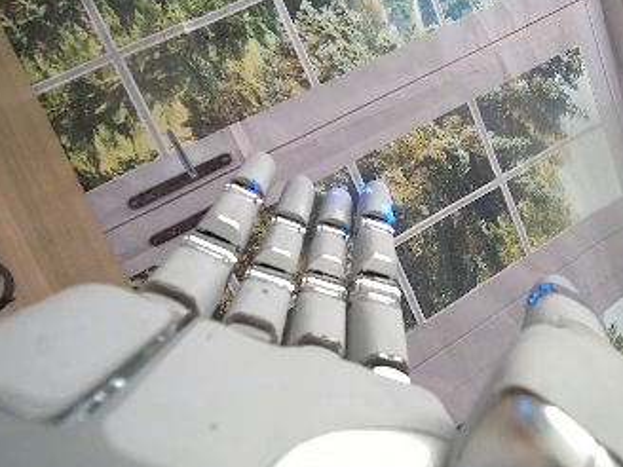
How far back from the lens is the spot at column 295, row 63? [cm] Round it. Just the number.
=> 55
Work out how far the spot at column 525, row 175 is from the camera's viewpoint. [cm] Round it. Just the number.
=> 59
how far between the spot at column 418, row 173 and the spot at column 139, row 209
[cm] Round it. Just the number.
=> 35
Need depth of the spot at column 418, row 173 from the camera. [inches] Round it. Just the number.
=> 23
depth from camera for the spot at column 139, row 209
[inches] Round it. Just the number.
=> 21
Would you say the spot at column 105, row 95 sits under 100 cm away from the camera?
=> Yes
